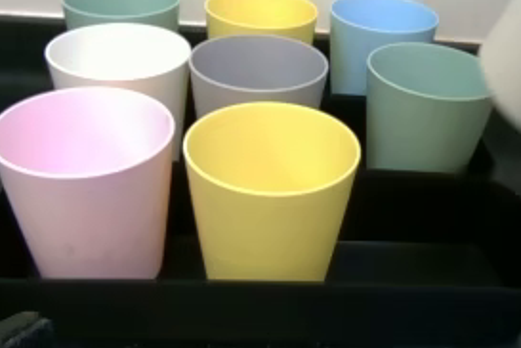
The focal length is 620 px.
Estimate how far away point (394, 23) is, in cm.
43.4
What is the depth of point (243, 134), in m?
0.287
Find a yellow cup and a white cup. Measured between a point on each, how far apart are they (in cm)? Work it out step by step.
Yellow cup: at (270, 152), depth ≈ 29.5 cm
White cup: at (123, 56), depth ≈ 35.2 cm
Difference in the image plane ≈ 10.5 cm
Depth difference = 35.2 - 29.5 = 5.7 cm
Distance = √(difference in the image plane² + depth difference²) = √(10.5² + 5.7²) = 11.9 cm
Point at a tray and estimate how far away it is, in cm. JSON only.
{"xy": [443, 264], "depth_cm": 34.1}
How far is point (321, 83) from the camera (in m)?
0.330
